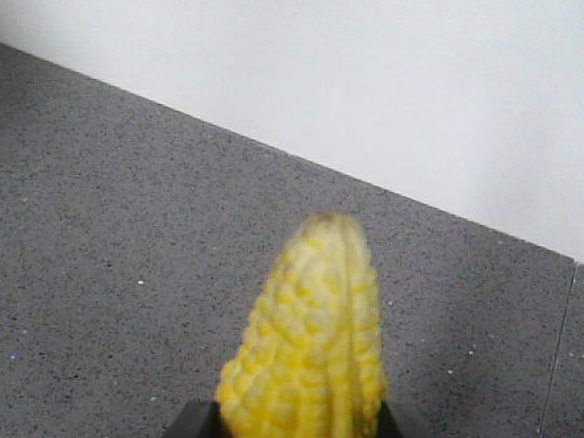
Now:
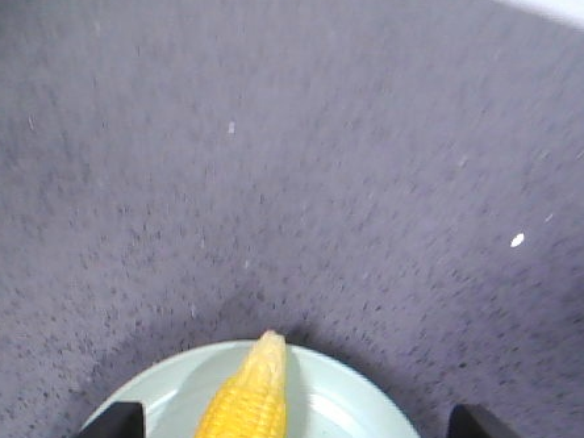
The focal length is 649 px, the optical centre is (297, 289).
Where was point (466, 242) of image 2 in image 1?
hidden
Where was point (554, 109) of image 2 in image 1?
[397, 267]
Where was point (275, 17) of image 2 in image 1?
[178, 190]
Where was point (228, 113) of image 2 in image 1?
[138, 270]
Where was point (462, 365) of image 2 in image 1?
out of view
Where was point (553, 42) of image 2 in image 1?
[395, 214]
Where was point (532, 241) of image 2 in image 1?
hidden
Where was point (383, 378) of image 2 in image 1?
out of view
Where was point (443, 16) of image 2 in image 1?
[312, 192]
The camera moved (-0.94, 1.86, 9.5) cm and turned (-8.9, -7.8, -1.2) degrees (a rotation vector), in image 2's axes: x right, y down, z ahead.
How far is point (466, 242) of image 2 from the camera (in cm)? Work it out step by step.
Match in image 1: hidden, so can't triangulate
Depth by eye ≈ 38.7 cm
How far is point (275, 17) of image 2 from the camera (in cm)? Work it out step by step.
Match in image 1: (178, 190)
Lens distortion: small
Corrected for the turn = (178, 190) rotated by (8.9, 7.8, 1.2) degrees = (268, 84)
Disparity in y = 84 - 17 = 67 px
Pixels from centre = 84 - 289 = -205 px
Depth = (focal length × move down - pixels from centre × move ahead) / disparity = (649 × 1.86 - (-205) × 9.5) / 67 = (1207.14 - (-1947.5)) / 67 = 3154.64 / 67 = 47.1 cm
